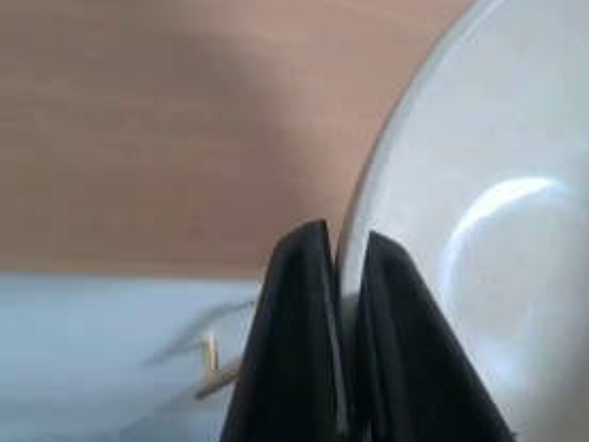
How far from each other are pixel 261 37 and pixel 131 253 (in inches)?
4.02

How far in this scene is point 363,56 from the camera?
29.9 centimetres

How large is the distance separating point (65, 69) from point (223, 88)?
57 millimetres

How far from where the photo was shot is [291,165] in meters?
0.269

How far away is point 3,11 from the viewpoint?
0.237 metres

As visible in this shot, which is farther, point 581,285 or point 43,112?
point 43,112

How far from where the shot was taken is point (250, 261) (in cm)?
24.9

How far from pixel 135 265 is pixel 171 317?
0.107m

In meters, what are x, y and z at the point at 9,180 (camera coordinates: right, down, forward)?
(-0.091, -0.013, 0.221)

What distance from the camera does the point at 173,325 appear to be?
1.167 feet

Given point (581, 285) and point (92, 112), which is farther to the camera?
point (92, 112)

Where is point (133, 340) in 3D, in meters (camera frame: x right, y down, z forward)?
(-0.089, 0.066, 0.376)

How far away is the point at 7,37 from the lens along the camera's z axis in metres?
0.235

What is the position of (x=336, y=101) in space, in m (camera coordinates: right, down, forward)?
(0.016, -0.048, 0.286)

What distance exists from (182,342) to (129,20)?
8.05 inches

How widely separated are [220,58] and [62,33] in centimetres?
5.7

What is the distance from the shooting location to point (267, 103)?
10.69 inches

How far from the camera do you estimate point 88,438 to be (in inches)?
35.89

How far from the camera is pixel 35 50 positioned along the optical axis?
238 millimetres

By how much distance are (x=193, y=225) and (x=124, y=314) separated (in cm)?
9.2
